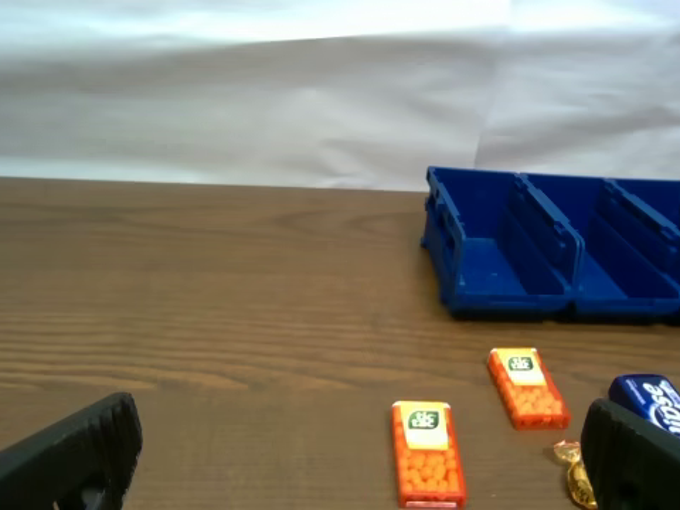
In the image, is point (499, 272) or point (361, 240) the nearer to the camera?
point (499, 272)

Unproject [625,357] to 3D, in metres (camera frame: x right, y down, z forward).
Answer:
(0.232, 0.083, 0.364)

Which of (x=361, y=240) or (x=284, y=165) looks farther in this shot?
(x=284, y=165)

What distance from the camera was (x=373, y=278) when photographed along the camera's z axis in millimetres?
444

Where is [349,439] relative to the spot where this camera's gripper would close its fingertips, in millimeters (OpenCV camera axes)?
(3, 80, 192)

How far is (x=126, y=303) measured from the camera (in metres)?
0.393

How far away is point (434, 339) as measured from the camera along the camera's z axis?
0.374 metres

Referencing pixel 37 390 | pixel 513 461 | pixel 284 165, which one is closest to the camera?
pixel 513 461

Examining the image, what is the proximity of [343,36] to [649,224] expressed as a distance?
37.2 centimetres

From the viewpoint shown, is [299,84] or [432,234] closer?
[432,234]

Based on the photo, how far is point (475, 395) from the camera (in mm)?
323

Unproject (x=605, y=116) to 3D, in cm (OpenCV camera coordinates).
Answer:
(34.3, -17.8, 58.0)

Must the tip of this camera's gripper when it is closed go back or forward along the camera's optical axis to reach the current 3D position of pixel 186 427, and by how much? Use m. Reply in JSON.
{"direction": "forward", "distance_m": 0.194}

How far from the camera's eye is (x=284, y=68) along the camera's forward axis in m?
0.538

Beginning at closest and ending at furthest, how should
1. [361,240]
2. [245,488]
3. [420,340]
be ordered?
[245,488] → [420,340] → [361,240]

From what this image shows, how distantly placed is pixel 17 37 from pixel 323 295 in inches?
17.82

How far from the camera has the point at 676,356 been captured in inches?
14.50

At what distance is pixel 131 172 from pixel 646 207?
1.940 feet

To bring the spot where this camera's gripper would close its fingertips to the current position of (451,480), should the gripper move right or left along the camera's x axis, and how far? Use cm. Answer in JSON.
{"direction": "right", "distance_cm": 6.0}

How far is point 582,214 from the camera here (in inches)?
19.85

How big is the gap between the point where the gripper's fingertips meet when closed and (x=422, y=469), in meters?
0.189

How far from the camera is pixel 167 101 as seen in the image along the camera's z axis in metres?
0.554

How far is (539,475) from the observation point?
0.272 metres

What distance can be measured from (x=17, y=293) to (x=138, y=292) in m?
0.099

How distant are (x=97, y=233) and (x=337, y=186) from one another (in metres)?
0.294

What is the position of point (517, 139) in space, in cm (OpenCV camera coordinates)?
(23.2, -15.0, 59.2)

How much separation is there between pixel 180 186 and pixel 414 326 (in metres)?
0.378
